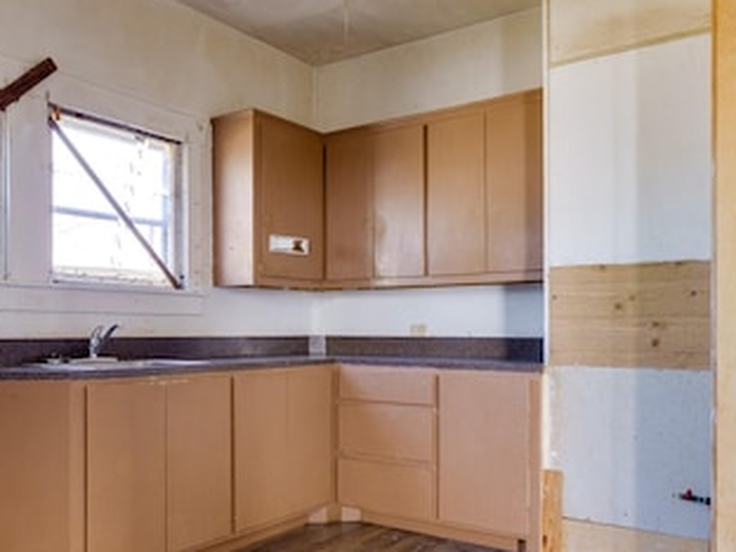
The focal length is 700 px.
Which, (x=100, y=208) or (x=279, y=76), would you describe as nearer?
(x=100, y=208)

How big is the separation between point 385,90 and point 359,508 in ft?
8.59

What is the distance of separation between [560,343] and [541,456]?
0.54 metres

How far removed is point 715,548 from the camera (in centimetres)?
216

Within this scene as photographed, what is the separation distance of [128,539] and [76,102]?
2.05 meters

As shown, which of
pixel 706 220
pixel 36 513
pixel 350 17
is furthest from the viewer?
pixel 350 17

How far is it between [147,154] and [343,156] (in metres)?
1.20

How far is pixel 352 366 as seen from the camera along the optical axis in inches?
152

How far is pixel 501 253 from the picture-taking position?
12.4ft

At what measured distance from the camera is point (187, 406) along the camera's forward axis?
3065 mm

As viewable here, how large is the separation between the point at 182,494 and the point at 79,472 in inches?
21.3

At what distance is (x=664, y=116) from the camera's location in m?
3.14

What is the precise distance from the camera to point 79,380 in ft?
8.66

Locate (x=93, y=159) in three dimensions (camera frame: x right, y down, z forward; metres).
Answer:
(-1.39, -0.57, 3.54)

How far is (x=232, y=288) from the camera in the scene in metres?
4.16

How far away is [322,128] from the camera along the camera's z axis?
492 centimetres

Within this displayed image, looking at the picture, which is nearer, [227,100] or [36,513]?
[36,513]

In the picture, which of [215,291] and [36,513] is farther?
[215,291]

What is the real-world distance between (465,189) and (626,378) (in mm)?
1366

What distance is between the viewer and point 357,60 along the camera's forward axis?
478 cm

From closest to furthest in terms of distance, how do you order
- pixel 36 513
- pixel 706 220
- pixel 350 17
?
pixel 36 513 → pixel 706 220 → pixel 350 17

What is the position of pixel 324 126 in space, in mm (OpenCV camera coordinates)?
(-308, -1005, 4906)

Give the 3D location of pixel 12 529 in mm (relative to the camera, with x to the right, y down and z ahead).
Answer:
(-1342, 958, 2519)
